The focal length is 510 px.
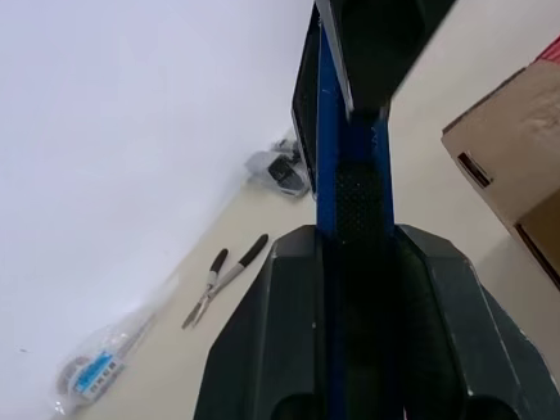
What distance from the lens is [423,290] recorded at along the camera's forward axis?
0.069 m

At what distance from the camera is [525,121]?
0.192m

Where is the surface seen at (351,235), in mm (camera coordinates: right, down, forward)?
(13, 5, 89)

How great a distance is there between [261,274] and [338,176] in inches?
1.18

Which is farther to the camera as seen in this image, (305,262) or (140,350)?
(140,350)

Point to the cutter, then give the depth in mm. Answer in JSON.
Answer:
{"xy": [353, 275], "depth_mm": 84}

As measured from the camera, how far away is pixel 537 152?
17.0 cm

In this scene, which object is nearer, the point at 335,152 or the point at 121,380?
the point at 335,152

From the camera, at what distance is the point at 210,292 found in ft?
1.874

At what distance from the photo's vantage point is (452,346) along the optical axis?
2.36 inches

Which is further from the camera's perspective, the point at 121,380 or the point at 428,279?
the point at 121,380

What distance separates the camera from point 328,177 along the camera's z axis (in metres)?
0.098

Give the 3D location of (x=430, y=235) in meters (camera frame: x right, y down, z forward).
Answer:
(0.027, 0.005, 0.088)

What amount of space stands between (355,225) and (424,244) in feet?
0.047

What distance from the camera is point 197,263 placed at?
691 millimetres

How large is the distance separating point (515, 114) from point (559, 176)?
2.38 inches

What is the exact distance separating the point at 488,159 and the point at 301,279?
0.149 meters

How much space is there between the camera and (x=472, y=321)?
0.208 feet
